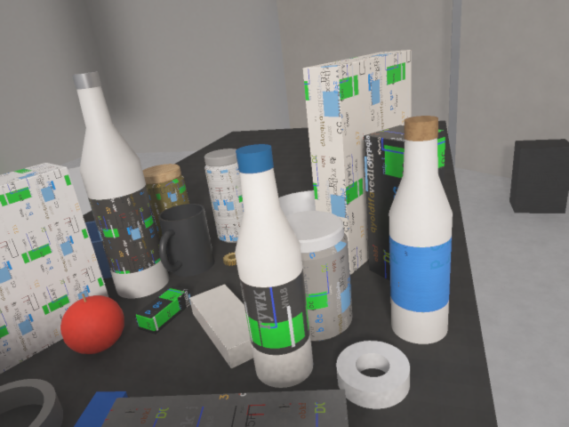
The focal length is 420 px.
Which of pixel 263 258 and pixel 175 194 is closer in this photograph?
pixel 263 258

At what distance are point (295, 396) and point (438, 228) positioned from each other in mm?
200

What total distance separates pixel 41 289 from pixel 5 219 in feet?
0.307

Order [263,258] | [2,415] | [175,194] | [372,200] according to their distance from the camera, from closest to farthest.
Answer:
[263,258], [2,415], [372,200], [175,194]

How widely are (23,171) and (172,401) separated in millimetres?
328

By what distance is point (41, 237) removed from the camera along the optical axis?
488 mm

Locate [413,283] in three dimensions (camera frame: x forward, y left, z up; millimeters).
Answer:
(422, -129, -70)

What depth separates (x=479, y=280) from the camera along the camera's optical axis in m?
2.166

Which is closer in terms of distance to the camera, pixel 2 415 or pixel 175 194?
pixel 2 415

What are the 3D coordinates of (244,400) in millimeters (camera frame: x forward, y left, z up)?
(365, 35, -161)

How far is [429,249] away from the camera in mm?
404

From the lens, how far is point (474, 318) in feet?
1.558

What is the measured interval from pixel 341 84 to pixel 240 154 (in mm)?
211

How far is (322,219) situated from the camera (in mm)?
465

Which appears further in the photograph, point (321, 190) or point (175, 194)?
point (175, 194)

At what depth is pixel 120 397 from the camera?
0.398 meters

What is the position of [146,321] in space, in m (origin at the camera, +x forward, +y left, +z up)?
(0.512, 0.167, -0.131)

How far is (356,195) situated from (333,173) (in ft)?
0.153

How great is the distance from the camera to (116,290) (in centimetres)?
62.4

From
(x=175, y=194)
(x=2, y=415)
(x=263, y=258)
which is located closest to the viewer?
(x=263, y=258)

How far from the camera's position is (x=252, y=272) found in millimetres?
367

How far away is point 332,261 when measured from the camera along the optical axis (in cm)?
43.2

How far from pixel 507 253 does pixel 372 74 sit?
7.190ft
